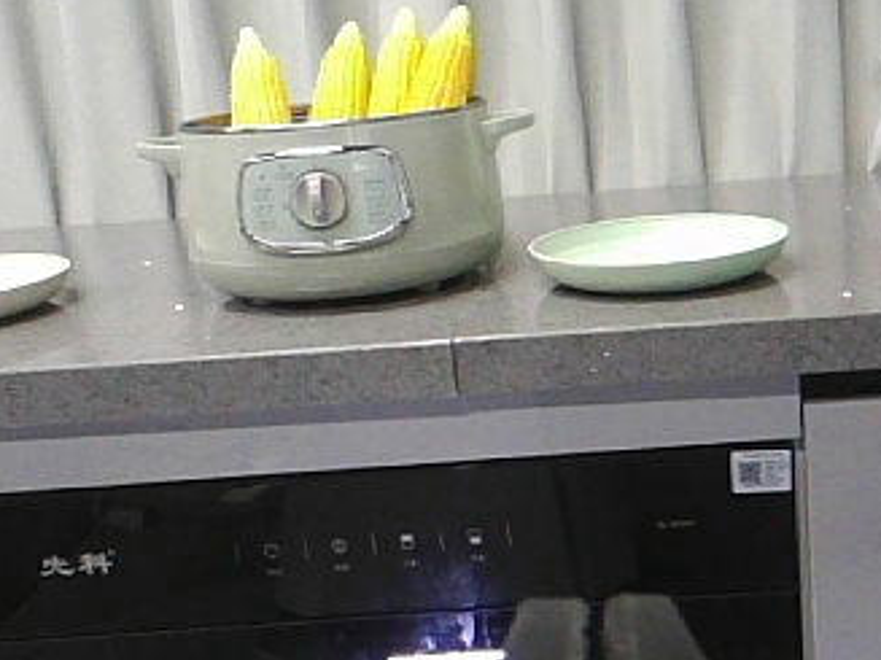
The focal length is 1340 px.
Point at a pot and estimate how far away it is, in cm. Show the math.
Position in the image: (378, 203)
Endpoints: (179, 212), (499, 194)
Apparent size = sqrt((499 - 179)^2 + (212 - 194)^2) = 321 px
Physical size ≈ 23.8 cm
Distance from the camera = focal length * physical size / apparent size = 1340 * 23.8 / 321 = 99.4 cm
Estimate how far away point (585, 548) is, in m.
0.920
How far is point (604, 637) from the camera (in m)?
0.108
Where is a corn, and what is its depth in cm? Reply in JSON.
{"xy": [343, 79], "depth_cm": 110.5}
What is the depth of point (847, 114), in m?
1.461
